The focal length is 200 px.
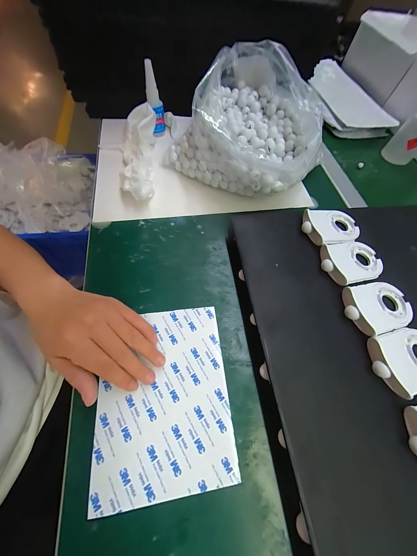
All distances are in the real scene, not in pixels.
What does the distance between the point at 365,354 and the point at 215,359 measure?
166mm

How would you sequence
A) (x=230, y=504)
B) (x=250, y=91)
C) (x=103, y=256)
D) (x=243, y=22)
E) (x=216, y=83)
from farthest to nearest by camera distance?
1. (x=243, y=22)
2. (x=250, y=91)
3. (x=216, y=83)
4. (x=103, y=256)
5. (x=230, y=504)

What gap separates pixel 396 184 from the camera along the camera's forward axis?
0.481m

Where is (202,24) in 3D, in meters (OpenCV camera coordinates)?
(-0.010, -0.438, 0.342)

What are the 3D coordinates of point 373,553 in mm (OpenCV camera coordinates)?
(132, 221, 159)

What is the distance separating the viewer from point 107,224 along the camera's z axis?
0.306m

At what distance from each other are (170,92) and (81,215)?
456 mm

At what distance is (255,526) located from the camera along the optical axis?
0.572 feet

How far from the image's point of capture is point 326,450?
18.0 cm

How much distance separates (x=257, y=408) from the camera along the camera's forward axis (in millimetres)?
214

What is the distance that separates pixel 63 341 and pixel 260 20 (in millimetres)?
679

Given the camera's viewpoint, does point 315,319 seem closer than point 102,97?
Yes

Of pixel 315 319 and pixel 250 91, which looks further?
pixel 250 91

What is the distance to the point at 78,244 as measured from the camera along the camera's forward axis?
67.5 cm

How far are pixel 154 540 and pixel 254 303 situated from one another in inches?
8.89

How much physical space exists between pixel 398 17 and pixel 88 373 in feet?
4.091

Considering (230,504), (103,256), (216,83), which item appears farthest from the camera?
(216,83)

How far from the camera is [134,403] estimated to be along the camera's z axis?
0.207m

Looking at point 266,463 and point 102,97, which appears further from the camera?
point 102,97

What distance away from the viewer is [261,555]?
0.546ft

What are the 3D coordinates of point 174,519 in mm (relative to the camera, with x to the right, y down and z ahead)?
(-30, 210, 172)

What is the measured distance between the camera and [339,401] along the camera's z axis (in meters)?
0.200

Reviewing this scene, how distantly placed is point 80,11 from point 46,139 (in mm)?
407
